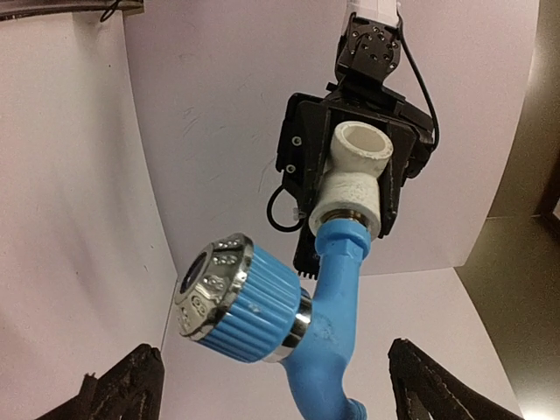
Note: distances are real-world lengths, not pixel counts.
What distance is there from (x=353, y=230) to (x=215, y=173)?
23.08 inches

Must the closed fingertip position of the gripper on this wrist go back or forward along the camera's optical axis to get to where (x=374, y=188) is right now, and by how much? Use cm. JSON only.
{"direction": "forward", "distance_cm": 5.3}

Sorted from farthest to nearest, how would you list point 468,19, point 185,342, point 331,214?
1. point 185,342
2. point 468,19
3. point 331,214

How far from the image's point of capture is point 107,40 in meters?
0.410

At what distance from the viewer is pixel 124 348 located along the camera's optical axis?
18.24 inches

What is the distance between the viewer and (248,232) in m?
0.789

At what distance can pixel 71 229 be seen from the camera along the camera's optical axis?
0.346 meters

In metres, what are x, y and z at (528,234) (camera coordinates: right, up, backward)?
(1.326, -0.126, -1.182)

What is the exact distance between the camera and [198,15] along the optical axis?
0.486 metres

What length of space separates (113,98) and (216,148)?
0.255m

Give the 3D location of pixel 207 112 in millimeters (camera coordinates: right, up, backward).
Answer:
(-138, 206, -601)

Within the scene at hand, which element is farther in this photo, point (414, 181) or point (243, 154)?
point (414, 181)

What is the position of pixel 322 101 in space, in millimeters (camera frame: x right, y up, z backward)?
(33, 73, -192)

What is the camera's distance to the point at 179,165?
2.185ft

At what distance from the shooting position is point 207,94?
578 mm

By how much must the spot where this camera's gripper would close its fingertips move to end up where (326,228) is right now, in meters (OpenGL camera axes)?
(0.022, 0.043, -0.043)

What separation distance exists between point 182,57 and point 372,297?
0.804 meters

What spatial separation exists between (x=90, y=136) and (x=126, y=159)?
13.6 cm

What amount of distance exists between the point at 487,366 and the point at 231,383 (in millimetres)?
690

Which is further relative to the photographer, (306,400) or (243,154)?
(243,154)

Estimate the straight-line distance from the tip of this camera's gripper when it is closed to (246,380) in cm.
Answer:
65.0

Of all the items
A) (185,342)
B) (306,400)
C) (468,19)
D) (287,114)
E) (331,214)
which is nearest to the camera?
(306,400)

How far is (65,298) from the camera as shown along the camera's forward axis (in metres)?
0.316

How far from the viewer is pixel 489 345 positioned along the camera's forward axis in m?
0.663

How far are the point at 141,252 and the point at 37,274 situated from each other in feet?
1.075

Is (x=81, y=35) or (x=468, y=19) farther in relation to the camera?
(x=468, y=19)

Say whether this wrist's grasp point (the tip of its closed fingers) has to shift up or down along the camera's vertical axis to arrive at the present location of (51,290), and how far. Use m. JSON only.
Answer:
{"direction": "down", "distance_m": 0.047}
